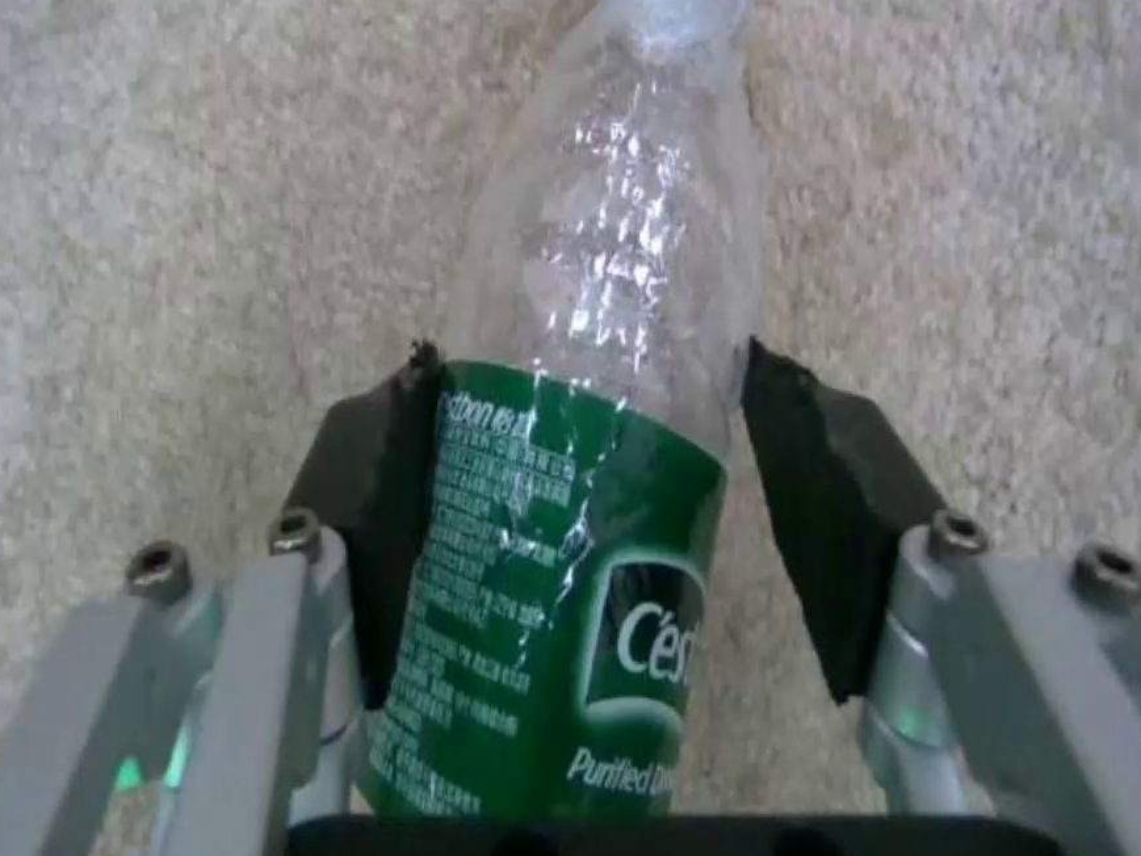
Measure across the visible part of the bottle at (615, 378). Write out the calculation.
Physical size ~ 5.5 cm
Edges: (445, 347), (735, 401)
Size in pixels = sqrt((735 - 445)**2 + (401 - 347)**2) = 295 px
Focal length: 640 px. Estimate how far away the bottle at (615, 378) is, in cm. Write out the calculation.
Distance from the camera = focal length * physical size / size in pixels = 640 * 5.5 / 295 = 11.9 cm
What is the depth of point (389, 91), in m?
0.17
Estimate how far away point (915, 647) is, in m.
0.08
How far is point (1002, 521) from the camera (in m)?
0.16
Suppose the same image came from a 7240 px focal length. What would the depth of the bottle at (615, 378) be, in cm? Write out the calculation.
Distance from the camera = focal length * physical size / size in pixels = 7240 * 5.5 / 295 = 135.0 cm
